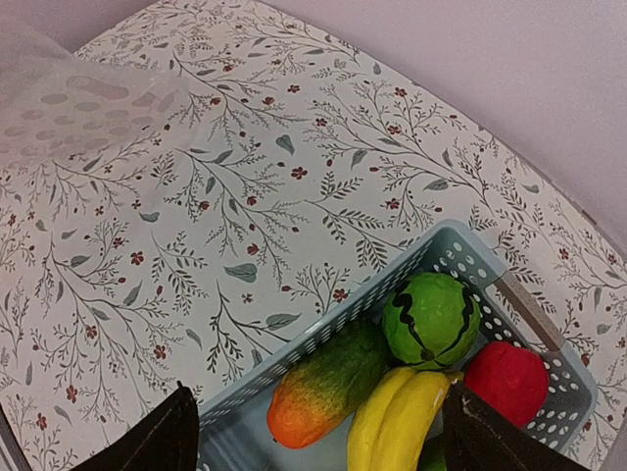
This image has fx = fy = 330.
How far does the point at (458,379) lie from the point of view of this shot? (Unit: centimeters) Format: JSON
Answer:
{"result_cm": 24}
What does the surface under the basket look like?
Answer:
White with a floral pattern
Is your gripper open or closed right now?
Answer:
Your gripper is open.
Distance of the point at (458,379) relative to the light-blue basket at pixel (323,324)? (Unit: centimeters) Format: JSON
Answer:
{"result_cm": 13}
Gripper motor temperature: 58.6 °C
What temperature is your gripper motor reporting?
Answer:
Your gripper motor is reporting 58.6 °C.
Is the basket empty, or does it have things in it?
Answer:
It has things in it
